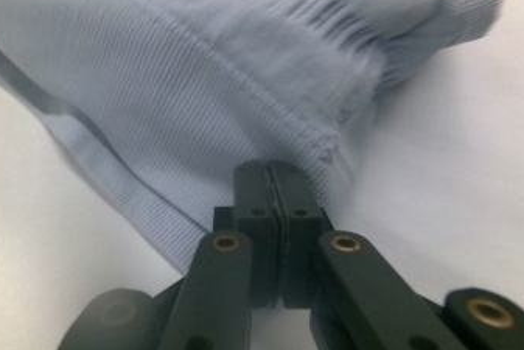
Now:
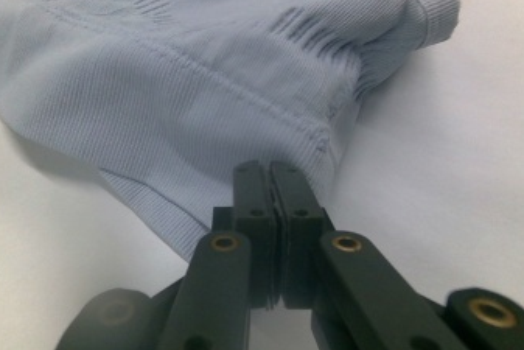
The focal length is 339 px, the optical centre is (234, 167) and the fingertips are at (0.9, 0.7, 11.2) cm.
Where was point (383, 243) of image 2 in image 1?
[393, 250]
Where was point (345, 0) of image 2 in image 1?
out of view
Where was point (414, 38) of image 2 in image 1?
[446, 33]
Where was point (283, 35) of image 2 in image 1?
[303, 19]
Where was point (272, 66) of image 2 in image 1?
[285, 56]
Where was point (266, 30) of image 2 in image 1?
[284, 13]
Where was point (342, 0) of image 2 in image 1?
out of view
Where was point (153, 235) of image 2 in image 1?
[150, 245]
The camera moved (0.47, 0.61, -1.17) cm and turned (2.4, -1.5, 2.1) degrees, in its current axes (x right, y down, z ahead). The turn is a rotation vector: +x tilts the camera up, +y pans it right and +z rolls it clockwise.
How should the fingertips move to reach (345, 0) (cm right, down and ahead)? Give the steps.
Same point in image 1: out of view, so can't triangulate
Estimated depth ≈ 10.9 cm
Right of the camera = (x - centre x) · depth / focal length = (345 - 234) · 10.9 / 339 = 3.6 cm
Down from the camera = (y - centre y) · depth / focal length = (0 - 167) · 10.9 / 339 = -5.4 cm
From the fingertips = (right, down, depth) - fingertips = (3.6, -5.4, 10.9) - (0.9, 0.7, 11.2) = (2.7, -6.1, -0.3) cm
Between the fingers? no
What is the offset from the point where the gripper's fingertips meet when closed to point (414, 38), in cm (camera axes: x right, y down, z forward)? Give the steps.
Same point in image 1: (446, 33)
Lens distortion: small
Corrected for the turn = (446, 33) rotated by (-2.4, 1.5, -2.1) degrees = (450, 39)
Disparity in x = 450 - 414 = 36 px
Pixels from centre = 450 - 234 = 216 px
Depth = (focal length · move right - pixels from centre · move ahead) / disparity = (339 · 0.47 - 216 · (-1.17)) / 36 = (159.33 - (-252.72)) / 36 = 412.05 / 36 = 11.4 cm
Right of the camera = (x - centre x) · depth / focal length = (414 - 234) · 11.4 / 339 = 6.1 cm
Down from the camera = (y - centre y) · depth / focal length = (38 - 167) · 11.4 / 339 = -4.3 cm
From the fingertips = (right, down, depth) - fingertips = (6.1, -4.3, 11.4) - (0.9, 0.7, 11.2) = (5.2, -5.0, 0.2) cm
Between the fingers? no
